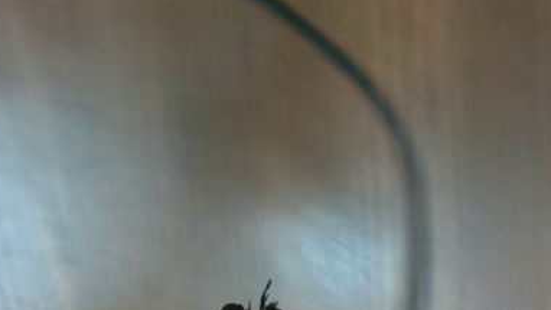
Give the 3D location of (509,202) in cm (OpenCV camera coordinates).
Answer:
(9.4, 1.9, 19.1)

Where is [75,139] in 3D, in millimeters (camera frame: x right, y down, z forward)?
(-81, -6, 188)

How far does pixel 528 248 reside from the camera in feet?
0.64

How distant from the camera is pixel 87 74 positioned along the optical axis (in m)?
0.18

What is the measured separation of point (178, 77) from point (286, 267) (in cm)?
8.9

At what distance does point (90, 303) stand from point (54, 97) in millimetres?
89

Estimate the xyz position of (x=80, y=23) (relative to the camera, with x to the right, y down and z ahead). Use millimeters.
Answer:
(-77, -51, 181)

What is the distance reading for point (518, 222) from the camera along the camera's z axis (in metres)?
0.19

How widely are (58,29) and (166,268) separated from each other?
10.6 cm

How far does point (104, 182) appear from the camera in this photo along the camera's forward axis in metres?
0.19

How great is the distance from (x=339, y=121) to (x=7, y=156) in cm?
13.6

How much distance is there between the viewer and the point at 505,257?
0.20 meters

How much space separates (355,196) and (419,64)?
5.7 centimetres

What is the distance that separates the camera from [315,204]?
0.628 feet

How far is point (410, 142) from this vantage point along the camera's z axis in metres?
0.19

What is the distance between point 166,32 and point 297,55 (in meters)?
0.05

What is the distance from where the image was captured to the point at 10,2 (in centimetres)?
18.0

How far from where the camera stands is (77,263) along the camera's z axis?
0.20m
